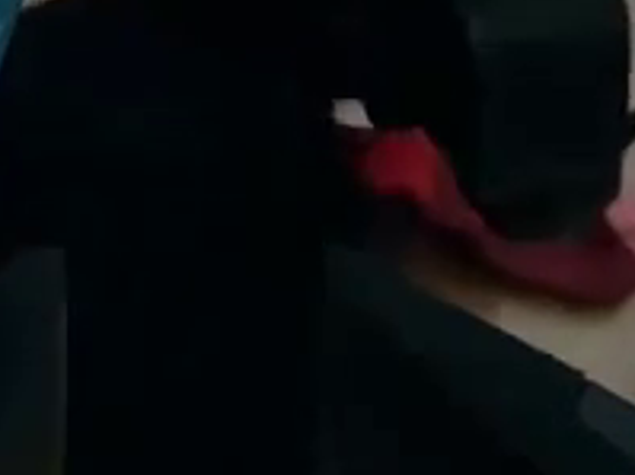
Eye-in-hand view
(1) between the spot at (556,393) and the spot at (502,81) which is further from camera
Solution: The spot at (502,81) is more distant.
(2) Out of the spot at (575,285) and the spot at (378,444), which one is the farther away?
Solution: The spot at (575,285) is the farther one.
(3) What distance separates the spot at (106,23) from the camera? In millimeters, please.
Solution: That's 269 millimetres.
